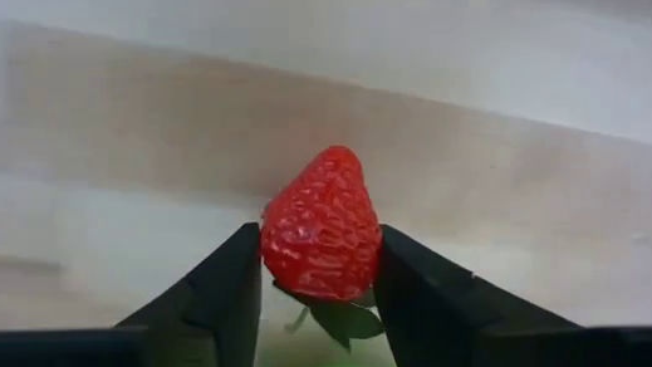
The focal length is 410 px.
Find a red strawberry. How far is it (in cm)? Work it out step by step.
Location: (322, 240)
Endpoints: (268, 270), (382, 234)
Apparent span = sqrt((382 - 268)^2 + (270 - 234)^2) = 120 px
Actual span ≈ 2.8 cm
Distance from the camera = focal length * actual span / apparent span = 410 * 2.8 / 120 = 9.6 cm
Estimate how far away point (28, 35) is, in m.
0.104
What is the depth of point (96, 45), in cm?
10.5
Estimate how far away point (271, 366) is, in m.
0.154
